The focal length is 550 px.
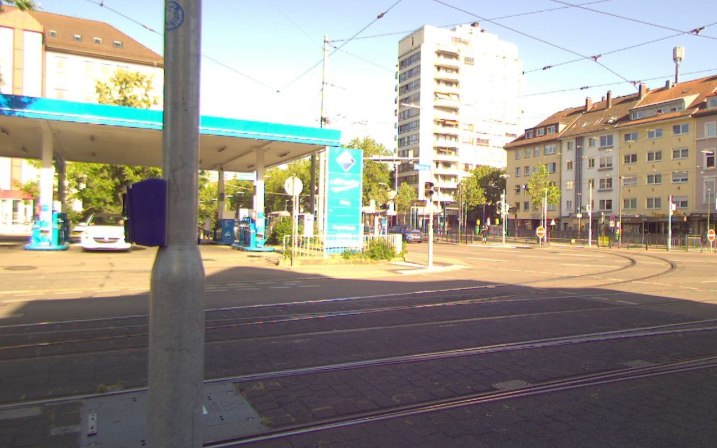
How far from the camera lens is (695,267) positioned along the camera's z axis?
54.6 feet

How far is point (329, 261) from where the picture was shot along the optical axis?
1839 cm

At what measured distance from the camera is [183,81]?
1754mm

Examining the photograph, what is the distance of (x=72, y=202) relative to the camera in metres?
58.1

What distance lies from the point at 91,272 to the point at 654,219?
67.7 meters

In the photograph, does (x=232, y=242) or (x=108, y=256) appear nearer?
(x=108, y=256)

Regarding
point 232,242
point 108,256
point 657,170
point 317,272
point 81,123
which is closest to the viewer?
point 317,272

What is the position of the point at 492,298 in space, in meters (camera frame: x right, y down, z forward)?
(2.40, 1.27, 9.65)

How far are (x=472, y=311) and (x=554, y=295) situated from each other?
2815 mm

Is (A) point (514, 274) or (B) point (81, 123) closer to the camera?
(A) point (514, 274)

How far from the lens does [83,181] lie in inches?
1837

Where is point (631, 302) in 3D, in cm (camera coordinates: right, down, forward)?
(478, 132, 924)

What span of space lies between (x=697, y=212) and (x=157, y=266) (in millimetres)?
61532

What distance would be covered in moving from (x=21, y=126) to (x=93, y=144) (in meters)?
5.31

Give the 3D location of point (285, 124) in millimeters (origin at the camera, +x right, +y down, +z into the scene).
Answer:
(-2987, -3974, 23492)

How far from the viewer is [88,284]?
13.4m

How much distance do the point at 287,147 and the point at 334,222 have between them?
8665 mm

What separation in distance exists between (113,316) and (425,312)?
427cm

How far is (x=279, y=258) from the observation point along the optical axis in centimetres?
1811

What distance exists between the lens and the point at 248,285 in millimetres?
12421

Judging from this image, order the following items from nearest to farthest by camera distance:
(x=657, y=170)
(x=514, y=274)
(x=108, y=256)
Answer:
(x=514, y=274), (x=108, y=256), (x=657, y=170)

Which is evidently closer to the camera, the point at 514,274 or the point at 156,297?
the point at 156,297

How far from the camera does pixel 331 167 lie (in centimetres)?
1995
